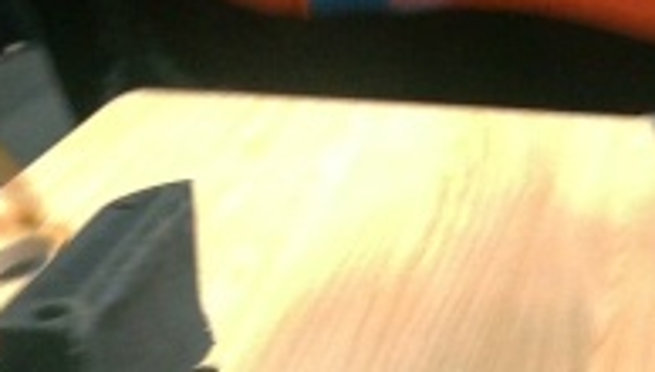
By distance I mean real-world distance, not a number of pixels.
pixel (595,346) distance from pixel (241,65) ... 133.3 cm
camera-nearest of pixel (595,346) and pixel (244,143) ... pixel (595,346)
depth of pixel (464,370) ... 37.5 cm
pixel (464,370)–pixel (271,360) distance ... 10.5 cm
